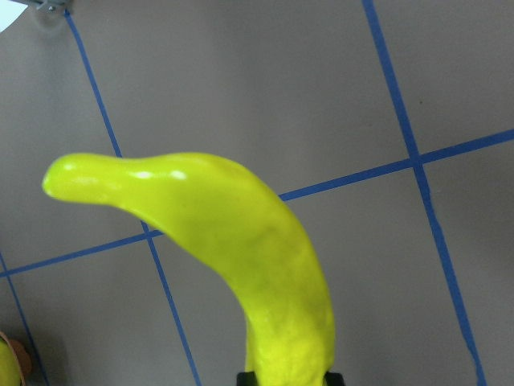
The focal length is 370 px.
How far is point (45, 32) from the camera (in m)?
0.58
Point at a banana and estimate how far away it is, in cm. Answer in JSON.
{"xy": [210, 204], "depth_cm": 11.3}
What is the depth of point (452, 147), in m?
0.38
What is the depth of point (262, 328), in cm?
13.4
